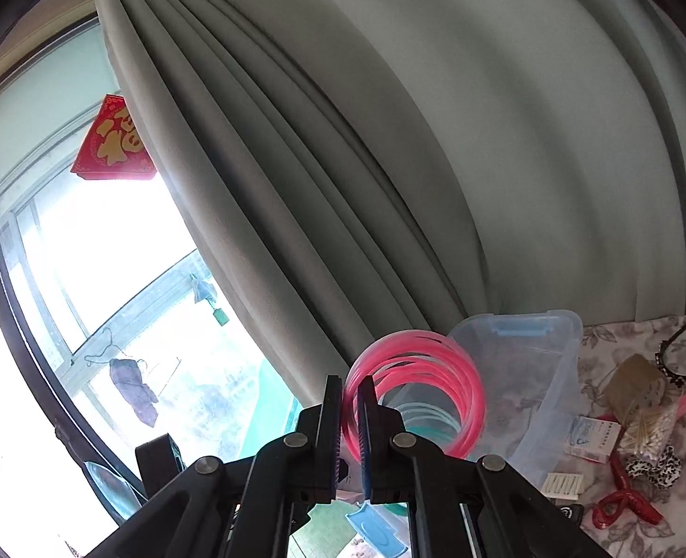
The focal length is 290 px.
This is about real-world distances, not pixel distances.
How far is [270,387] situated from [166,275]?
78.5 cm

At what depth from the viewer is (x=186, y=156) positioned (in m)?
0.34

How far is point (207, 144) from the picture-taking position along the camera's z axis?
1.193 feet

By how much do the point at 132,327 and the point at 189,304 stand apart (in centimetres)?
33.2

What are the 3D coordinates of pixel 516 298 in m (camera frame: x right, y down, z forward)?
(0.329, 0.030, 0.479)

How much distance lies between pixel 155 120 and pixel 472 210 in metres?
0.52

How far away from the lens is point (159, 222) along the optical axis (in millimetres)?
1209

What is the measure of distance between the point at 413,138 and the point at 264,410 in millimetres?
1257

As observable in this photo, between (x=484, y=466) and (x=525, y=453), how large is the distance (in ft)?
0.58

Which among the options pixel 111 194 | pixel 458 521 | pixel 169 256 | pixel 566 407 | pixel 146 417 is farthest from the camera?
pixel 169 256

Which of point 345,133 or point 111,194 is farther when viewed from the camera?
point 111,194

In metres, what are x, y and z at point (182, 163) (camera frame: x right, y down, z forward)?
(-0.223, -0.168, 0.340)

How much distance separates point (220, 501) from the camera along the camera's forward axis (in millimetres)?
52

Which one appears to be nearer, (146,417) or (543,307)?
(543,307)

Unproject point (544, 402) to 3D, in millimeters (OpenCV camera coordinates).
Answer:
(181, 106, 195)

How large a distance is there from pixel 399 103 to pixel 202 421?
1511 mm

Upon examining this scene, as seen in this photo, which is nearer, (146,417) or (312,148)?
(312,148)

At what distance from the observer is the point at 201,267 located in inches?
54.40

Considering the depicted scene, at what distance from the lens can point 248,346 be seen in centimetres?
142.0

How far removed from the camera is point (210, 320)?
1348mm

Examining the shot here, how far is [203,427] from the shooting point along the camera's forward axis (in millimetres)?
1200

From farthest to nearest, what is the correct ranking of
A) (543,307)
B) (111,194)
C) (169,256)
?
1. (169,256)
2. (111,194)
3. (543,307)

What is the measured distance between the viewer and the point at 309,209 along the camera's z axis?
449 millimetres
